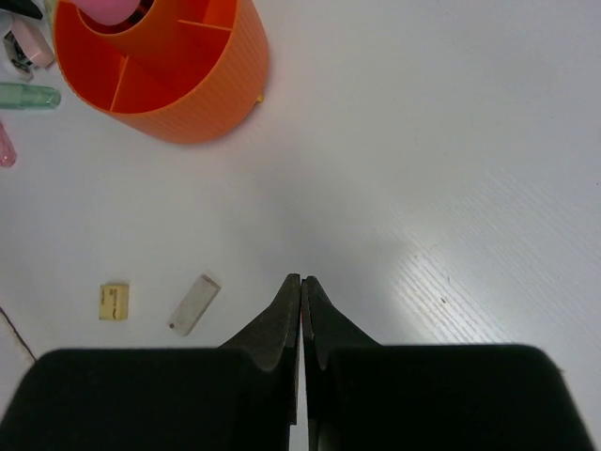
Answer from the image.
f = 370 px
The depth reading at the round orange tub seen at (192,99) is 25.3 cm.
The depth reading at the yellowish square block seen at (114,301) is 33.9 cm.
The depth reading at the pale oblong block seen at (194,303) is 32.5 cm.
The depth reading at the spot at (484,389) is 3.2 cm.
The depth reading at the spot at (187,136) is 29.3 cm.
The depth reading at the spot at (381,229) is 30.7 cm.
